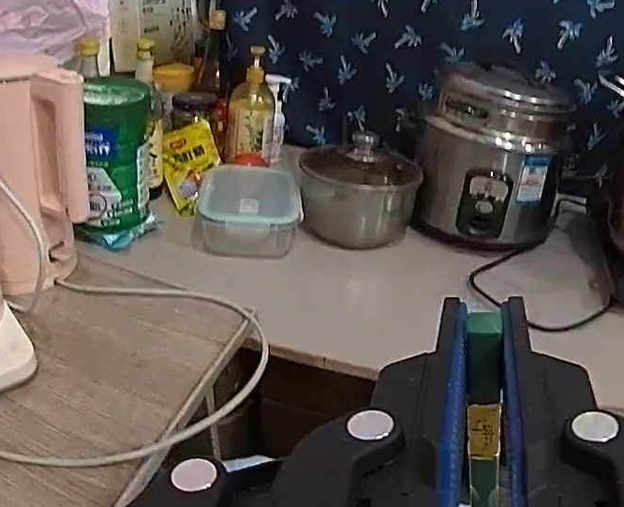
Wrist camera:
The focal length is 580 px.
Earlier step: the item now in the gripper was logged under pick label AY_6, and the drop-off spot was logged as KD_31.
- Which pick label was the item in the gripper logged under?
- The item in the gripper was logged under pick label AY_6.
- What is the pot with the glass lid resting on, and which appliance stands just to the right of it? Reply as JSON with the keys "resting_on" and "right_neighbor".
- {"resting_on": "white countertop", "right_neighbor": "rice cooker"}
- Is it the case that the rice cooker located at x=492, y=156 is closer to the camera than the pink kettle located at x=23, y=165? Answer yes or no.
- no
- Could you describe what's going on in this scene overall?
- This is a cluttered kitchen counter with a pink kettle, a green canister, bottles, a clear food container, a metal pot and a rice cooker, set in front of a dark blue patterned curtain. A wood-look surface is in the foreground at left, with a pale cable looping across it. At the lower right, a black gripper with blue-lined jaws holds a slim green object with a yellowish label.
